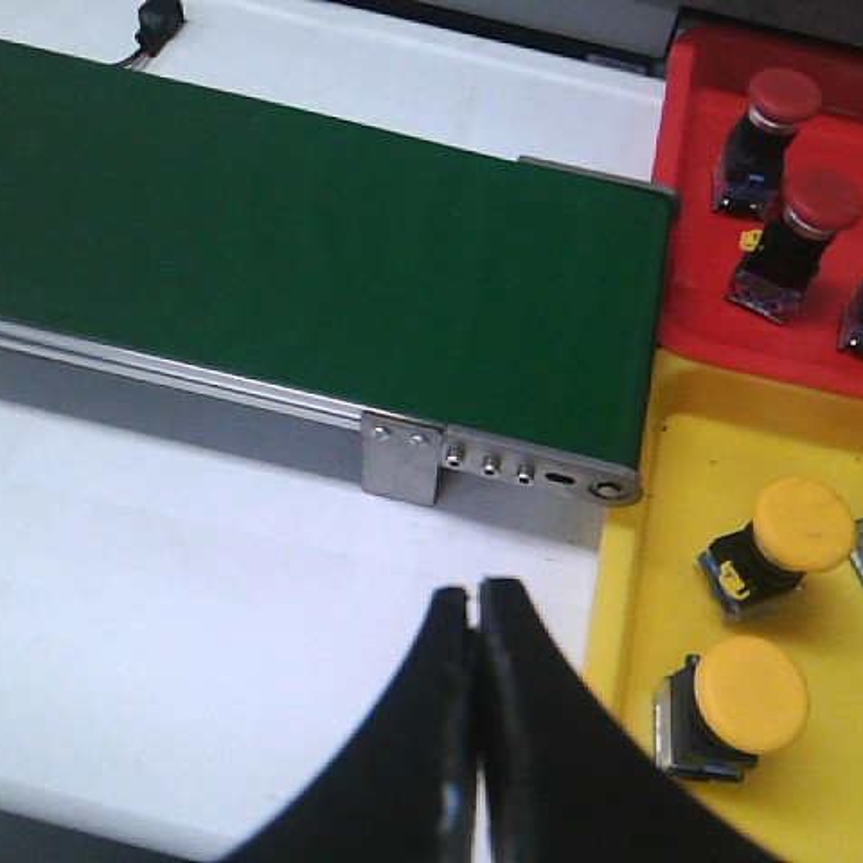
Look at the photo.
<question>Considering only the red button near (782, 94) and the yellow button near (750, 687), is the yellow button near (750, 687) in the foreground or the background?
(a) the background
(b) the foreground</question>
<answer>(b) the foreground</answer>
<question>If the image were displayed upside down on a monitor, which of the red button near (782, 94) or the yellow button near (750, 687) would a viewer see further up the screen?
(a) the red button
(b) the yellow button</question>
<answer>(b) the yellow button</answer>
